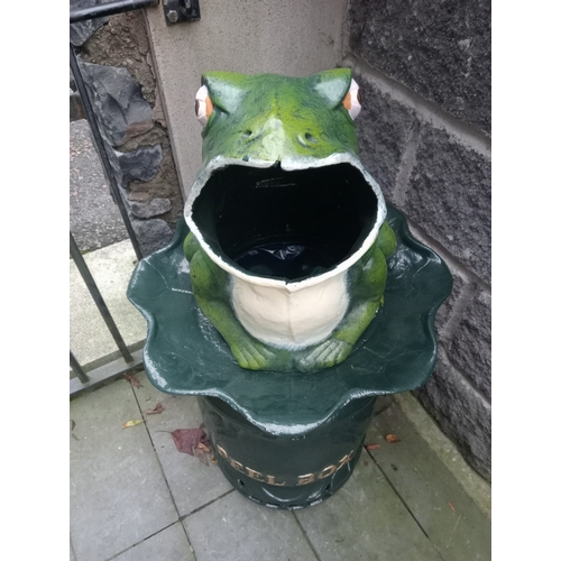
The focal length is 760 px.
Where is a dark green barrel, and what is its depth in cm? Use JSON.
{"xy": [286, 454], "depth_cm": 170.6}
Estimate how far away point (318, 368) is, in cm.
155.1
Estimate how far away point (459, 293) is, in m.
1.840
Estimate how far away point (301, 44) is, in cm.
186.6
